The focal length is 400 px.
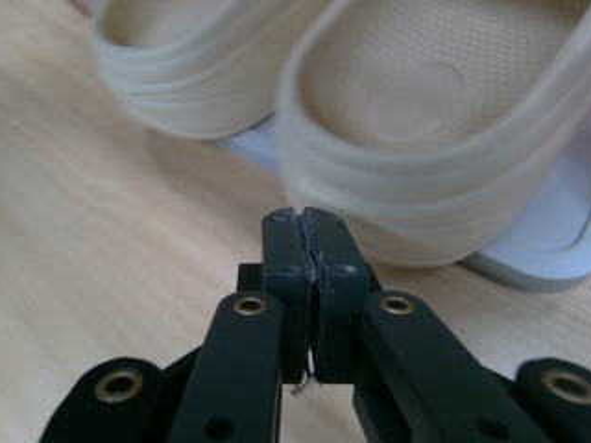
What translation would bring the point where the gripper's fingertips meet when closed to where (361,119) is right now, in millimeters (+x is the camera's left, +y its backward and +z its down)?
(-22, -27, -42)

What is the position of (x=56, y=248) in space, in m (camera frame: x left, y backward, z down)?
(0.117, -0.188, 0.013)

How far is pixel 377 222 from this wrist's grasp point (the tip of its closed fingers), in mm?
24

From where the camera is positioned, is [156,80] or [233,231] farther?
[233,231]

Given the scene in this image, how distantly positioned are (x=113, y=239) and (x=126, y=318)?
1.64 inches

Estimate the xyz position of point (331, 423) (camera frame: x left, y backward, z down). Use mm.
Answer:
(-12, -134, 67)

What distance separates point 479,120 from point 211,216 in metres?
0.113

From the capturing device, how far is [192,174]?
0.642 ft

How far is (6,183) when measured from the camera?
0.215 metres

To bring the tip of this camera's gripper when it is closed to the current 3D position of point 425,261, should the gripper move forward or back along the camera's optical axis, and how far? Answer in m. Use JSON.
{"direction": "forward", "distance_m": 0.019}

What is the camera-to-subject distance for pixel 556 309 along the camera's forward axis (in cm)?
14.1

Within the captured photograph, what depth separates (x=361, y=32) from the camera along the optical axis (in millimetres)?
142

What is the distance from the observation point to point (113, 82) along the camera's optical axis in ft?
0.538

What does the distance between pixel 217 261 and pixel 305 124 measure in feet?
0.266

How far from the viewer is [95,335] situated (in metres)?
0.162

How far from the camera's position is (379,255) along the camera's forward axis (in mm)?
129

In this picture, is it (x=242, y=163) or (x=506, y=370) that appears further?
(x=242, y=163)

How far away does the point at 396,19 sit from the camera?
5.87 inches

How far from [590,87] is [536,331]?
77mm

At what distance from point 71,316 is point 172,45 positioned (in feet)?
0.398

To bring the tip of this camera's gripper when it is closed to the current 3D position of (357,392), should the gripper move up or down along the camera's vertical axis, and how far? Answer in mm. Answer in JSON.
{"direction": "down", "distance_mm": 26}

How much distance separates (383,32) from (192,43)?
70mm

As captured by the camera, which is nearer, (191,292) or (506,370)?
(506,370)

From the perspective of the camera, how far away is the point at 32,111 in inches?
9.56

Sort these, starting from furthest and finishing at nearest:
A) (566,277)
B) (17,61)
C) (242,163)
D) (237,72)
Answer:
(17,61), (242,163), (237,72), (566,277)

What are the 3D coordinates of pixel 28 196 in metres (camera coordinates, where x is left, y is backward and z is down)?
(0.145, -0.208, -0.014)

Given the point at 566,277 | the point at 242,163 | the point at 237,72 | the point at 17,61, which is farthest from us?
the point at 17,61
